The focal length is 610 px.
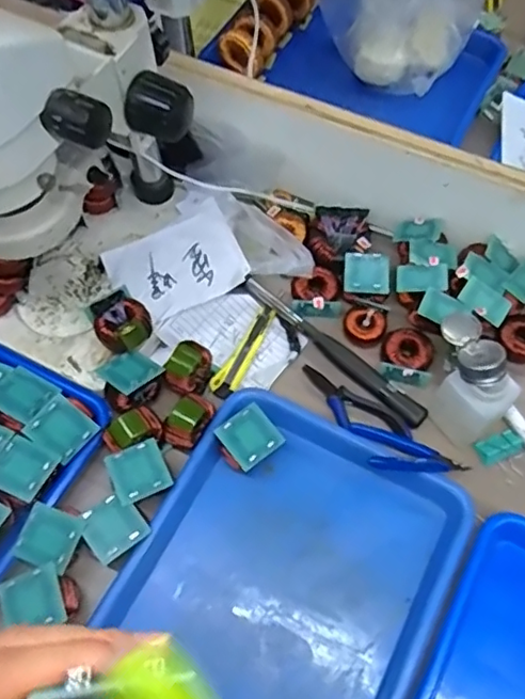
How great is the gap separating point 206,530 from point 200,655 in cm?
10.0

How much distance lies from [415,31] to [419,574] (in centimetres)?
61.5

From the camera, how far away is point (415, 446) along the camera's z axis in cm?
56.2

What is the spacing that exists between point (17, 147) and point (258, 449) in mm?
295

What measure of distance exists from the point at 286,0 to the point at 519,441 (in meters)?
0.616

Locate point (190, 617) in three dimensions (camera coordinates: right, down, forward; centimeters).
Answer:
(-6.0, 22.6, 52.1)

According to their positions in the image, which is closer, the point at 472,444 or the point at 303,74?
the point at 472,444

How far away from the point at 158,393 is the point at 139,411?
49mm

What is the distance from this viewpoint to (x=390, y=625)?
505mm

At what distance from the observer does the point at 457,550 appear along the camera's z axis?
1.680 feet

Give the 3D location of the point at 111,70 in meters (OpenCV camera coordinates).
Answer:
(-0.118, -0.219, 0.500)

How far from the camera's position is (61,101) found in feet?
1.342

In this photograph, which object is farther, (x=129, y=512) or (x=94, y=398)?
(x=94, y=398)

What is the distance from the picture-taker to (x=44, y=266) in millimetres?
657

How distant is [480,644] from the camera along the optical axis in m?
0.494

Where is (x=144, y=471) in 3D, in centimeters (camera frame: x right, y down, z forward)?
(-9.9, 10.4, 53.1)

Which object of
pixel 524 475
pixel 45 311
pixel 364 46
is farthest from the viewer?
pixel 364 46

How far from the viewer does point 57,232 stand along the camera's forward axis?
495 mm

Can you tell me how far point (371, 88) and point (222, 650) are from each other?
66.3 centimetres

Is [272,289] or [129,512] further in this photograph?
[272,289]

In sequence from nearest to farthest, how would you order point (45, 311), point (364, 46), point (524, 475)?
point (524, 475), point (45, 311), point (364, 46)

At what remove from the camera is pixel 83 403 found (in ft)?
1.935

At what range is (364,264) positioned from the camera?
0.630 meters
